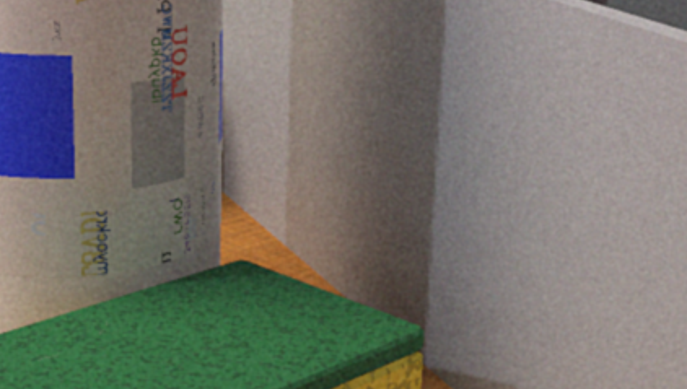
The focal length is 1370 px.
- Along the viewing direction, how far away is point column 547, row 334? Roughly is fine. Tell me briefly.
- Its depth is about 347 mm.
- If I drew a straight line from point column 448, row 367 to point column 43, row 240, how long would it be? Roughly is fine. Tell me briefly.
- ~122 mm
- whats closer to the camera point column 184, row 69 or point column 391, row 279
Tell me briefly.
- Point column 184, row 69 sits closer.
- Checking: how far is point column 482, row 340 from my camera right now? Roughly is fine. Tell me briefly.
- Depth: 378 mm.
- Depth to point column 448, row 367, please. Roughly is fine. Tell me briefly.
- 399 mm, roughly.
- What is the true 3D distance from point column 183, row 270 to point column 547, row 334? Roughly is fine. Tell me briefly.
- Roughly 104 mm in a straight line.
